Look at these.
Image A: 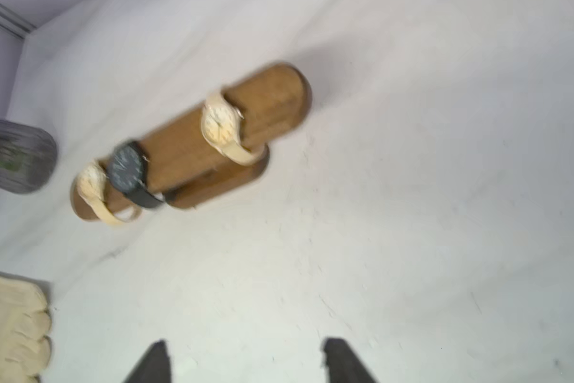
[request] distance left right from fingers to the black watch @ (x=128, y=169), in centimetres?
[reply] Estimate: 10.7 cm to the left.
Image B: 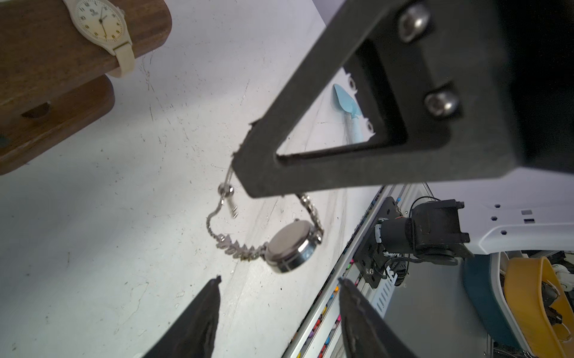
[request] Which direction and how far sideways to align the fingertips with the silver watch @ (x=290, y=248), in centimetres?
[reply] 0.3 cm to the right, approximately.
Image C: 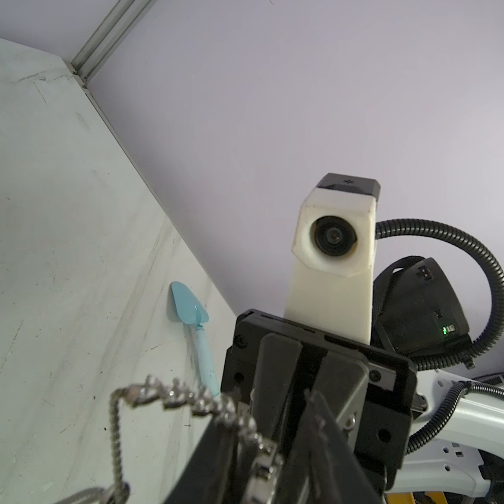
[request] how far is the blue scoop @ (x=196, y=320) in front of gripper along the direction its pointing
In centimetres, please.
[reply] 33.4 cm from the fingertips.
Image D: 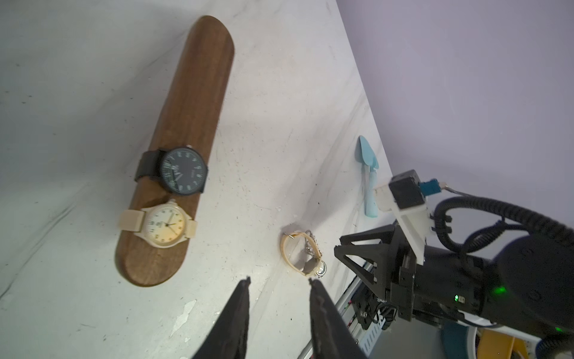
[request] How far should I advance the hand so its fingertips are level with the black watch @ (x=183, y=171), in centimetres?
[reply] 9.6 cm more.
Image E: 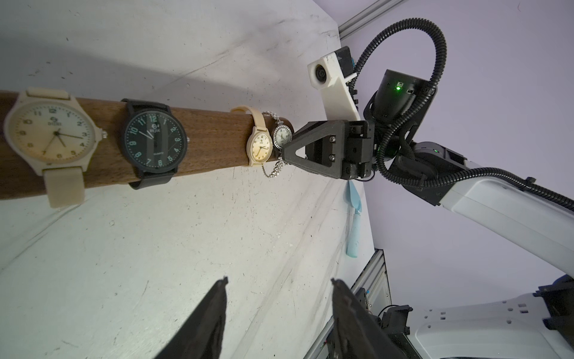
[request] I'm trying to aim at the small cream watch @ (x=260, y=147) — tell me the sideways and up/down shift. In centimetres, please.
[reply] Jog 2.3 cm to the left and 2.0 cm up.
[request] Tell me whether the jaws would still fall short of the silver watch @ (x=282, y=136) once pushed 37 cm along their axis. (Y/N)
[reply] N
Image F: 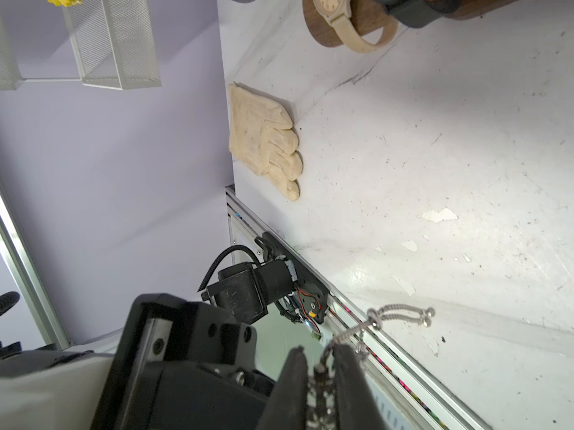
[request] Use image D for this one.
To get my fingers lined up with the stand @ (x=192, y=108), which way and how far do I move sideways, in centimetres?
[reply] 8.6 cm to the left to line up with the stand @ (x=192, y=108).
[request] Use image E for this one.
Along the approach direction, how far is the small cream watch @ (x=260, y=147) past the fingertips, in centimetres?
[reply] 13.8 cm forward.
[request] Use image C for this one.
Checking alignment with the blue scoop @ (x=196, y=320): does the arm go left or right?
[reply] The answer is left.
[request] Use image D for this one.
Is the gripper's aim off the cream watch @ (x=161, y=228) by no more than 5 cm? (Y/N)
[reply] N
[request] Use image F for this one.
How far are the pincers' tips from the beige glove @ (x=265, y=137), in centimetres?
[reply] Close to 41.1 cm.
